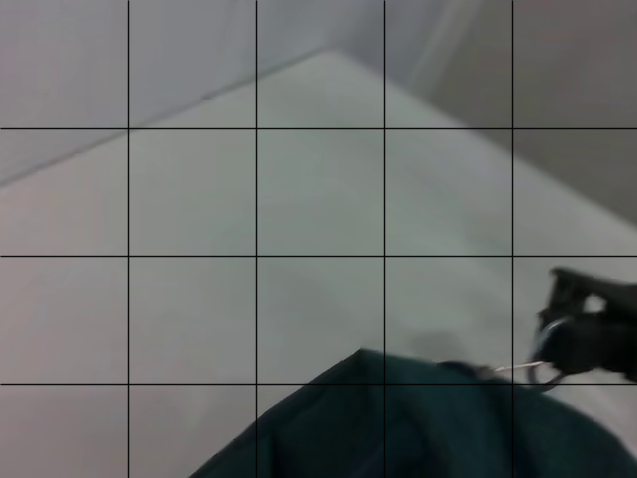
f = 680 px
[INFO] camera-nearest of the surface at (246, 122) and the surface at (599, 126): The surface at (246, 122)
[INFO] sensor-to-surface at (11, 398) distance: 34.0 centimetres
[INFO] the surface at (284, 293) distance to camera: 47.4 centimetres
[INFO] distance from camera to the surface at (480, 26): 136.6 centimetres
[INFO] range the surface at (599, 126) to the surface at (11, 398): 123.9 centimetres
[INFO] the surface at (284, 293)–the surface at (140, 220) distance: 11.2 centimetres
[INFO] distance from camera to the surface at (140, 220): 47.2 centimetres
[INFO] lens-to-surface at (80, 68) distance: 43.2 centimetres
